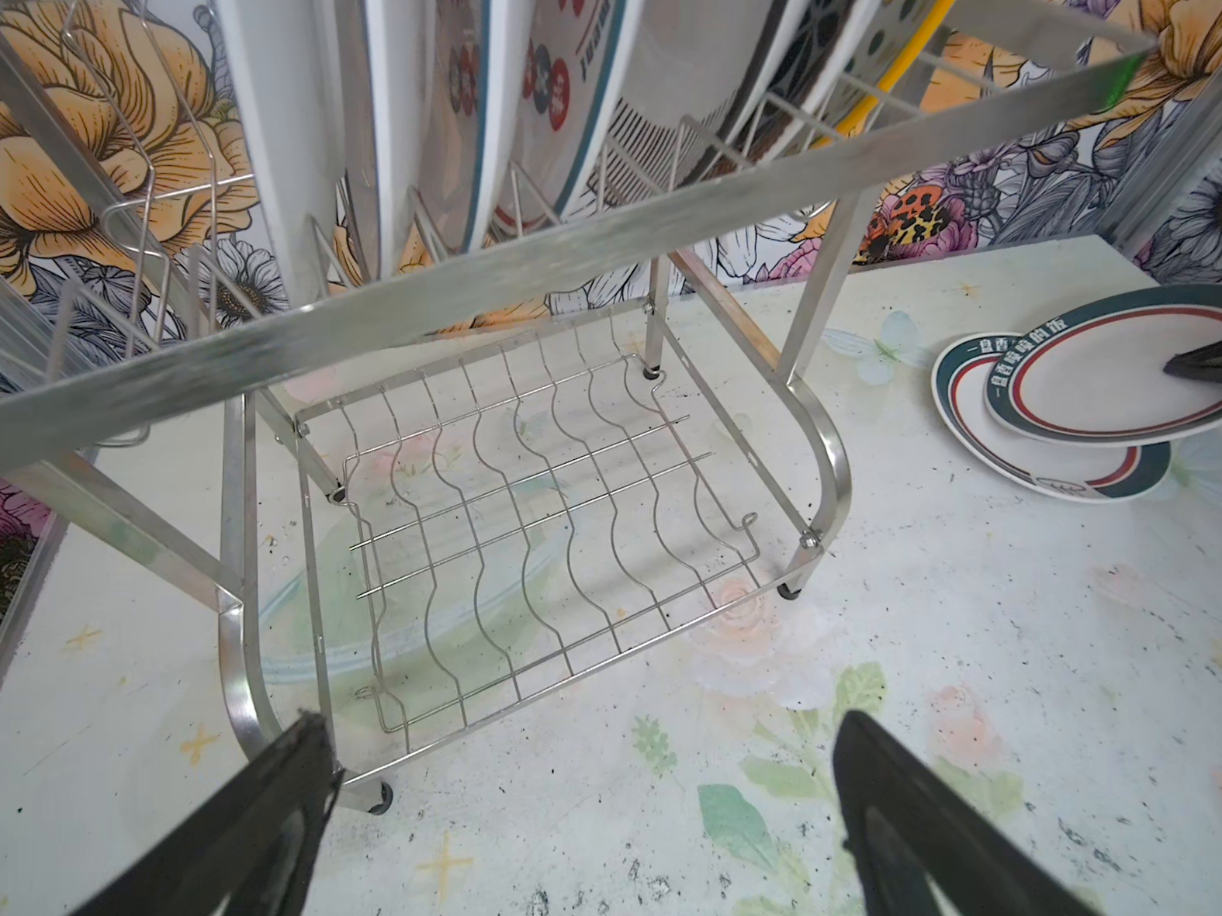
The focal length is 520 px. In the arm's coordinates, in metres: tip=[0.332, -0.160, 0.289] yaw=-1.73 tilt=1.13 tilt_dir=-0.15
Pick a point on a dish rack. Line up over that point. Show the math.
Dish rack: pixel (565, 409)
Going straight down, the gripper lands at: (595, 849)
Error right in the image: about -0.022 m
Error up in the image: about 0.320 m
Image right, in the arm's axes = (cos(yaw), sin(yaw)) = (cos(-1.73), sin(-1.73)) = (-0.159, -0.987)
Image up, in the arm's axes = (-sin(yaw), cos(yaw)) = (0.987, -0.159)
Move = error right * image right + error up * image up = -0.022 * (-0.159, -0.987) + 0.320 * (0.987, -0.159) = (0.319, -0.029) m
Target = tip + move = (0.332, -0.160) + (0.319, -0.029) = (0.651, -0.189) m
Length of the move = sqrt(0.319^2 + (-0.029)^2) = 0.320 m
Already lined up (within 0.02 m)? 0.320 >= 0.02, so no
